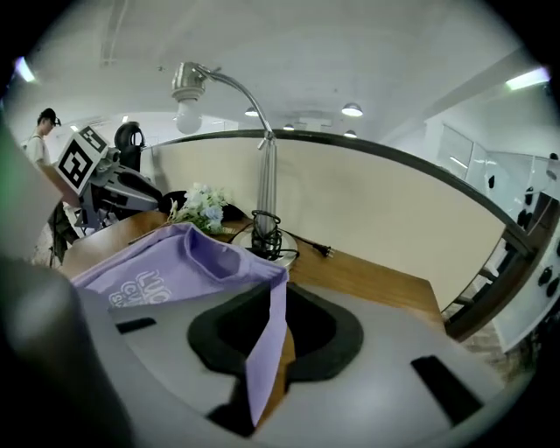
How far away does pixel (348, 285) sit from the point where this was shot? Roughly 24.2 cm.
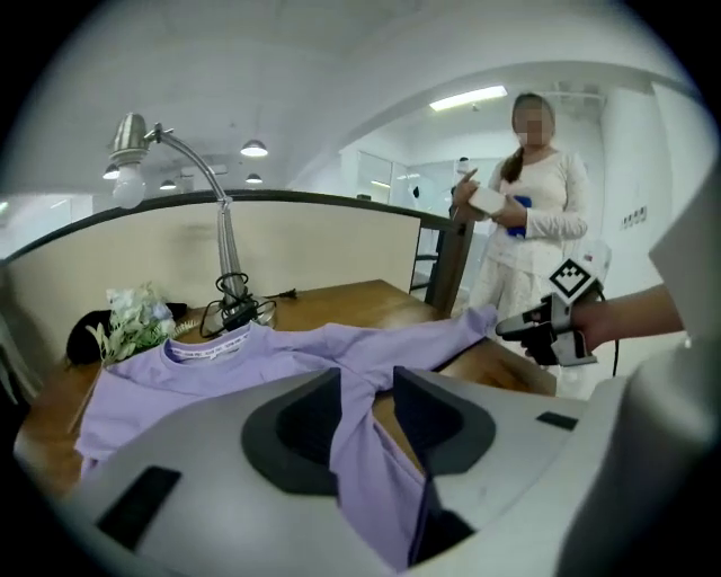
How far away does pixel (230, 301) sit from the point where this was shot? Roughly 27.3 cm.
